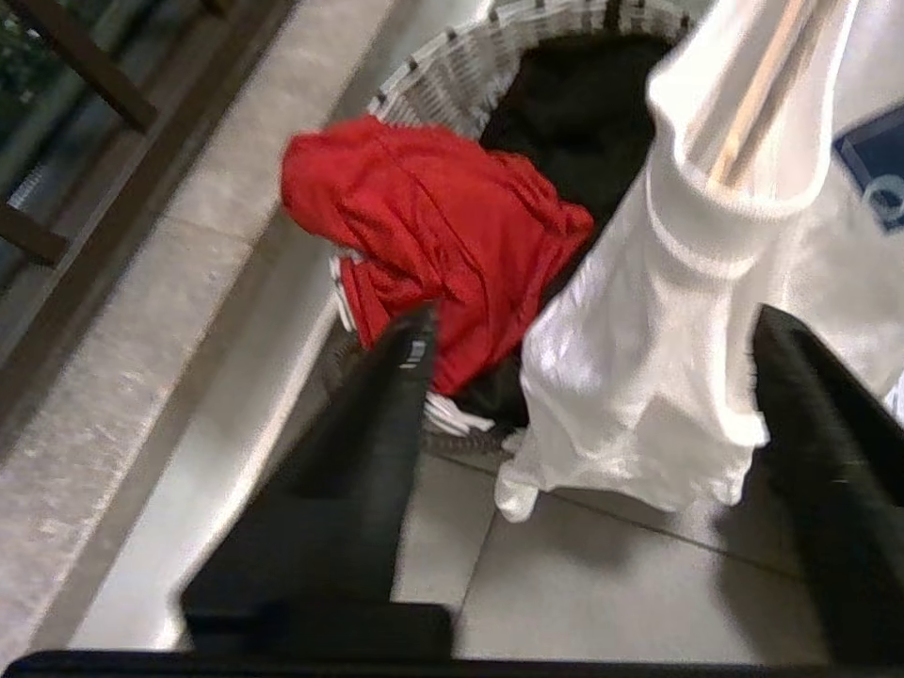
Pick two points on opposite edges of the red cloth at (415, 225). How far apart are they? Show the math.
Actual size: about 15.2 cm
Edges: (355, 318), (470, 141)
Apparent size = sqrt((470 - 355)^2 + (318 - 141)^2) = 211 px
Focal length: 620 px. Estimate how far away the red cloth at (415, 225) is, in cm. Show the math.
Depth = focal length * actual size / apparent size = 620 * 15.2 / 211 = 44.7 cm
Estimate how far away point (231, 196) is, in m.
0.531
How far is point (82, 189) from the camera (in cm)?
47.6
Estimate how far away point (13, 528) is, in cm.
43.5
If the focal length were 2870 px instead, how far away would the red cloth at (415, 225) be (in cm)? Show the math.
Depth = focal length * actual size / apparent size = 2870 * 15.2 / 211 = 206.7 cm
